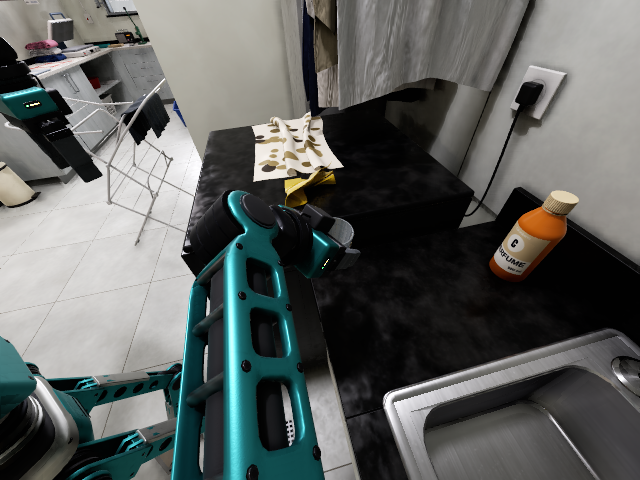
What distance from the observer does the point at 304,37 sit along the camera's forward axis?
786 mm

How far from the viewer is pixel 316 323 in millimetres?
890

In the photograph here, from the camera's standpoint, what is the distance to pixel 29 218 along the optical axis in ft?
7.373

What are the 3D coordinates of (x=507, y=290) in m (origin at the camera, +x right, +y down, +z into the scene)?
(0.398, 0.107, 0.516)

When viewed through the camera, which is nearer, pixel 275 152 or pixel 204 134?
pixel 275 152

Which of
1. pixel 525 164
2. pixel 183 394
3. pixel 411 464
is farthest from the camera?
pixel 525 164

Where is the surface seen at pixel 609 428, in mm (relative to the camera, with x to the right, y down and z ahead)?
(477, 311, 401)

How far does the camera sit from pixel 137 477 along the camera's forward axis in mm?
969

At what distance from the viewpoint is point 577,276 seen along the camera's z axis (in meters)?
0.498

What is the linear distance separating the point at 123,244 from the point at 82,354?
88.3 cm

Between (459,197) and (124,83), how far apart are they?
5697 millimetres

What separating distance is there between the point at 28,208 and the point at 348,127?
3279mm

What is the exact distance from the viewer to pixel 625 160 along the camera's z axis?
0.411 m

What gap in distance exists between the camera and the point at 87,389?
21.90 inches

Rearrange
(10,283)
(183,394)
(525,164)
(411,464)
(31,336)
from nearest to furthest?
(183,394)
(411,464)
(525,164)
(31,336)
(10,283)

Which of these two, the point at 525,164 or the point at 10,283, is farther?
the point at 10,283

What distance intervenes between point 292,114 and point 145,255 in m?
1.490

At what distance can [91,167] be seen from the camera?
41.6 cm

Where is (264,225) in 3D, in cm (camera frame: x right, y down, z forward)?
(-4.6, -1.2, 20.3)

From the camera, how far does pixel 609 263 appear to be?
0.444 metres

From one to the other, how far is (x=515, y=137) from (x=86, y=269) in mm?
2509

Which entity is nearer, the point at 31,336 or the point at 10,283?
the point at 31,336

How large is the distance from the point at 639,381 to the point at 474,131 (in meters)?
0.625
